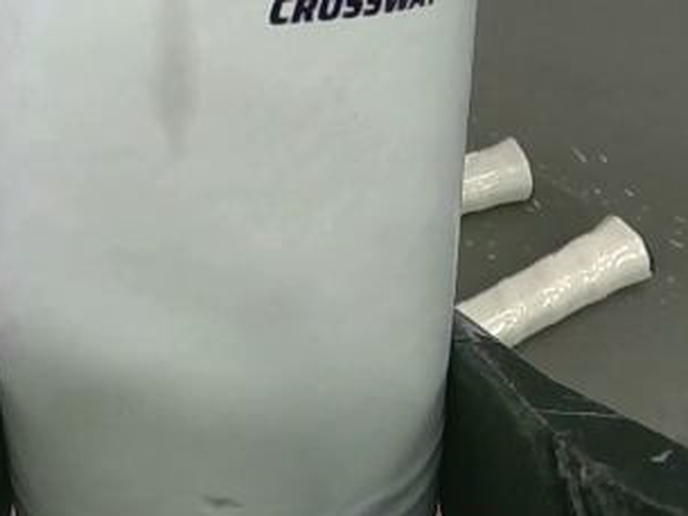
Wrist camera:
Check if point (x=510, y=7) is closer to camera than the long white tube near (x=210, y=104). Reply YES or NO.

NO.

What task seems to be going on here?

Possibly handling or picking up white tube-like objects, though it's unclear

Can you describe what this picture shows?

A large pale surface with dark lettering fills the left side, with two shiny white tube-like objects on a grey surface behind it and a scuffed dark green piece at the lower right.

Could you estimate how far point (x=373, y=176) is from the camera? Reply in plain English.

Somewhere near 9.3 centimetres.

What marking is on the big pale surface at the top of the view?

Dark lettering, partly cut off, starting with "CROSSWA"

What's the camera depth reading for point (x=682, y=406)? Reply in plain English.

The depth is 37.6 centimetres.

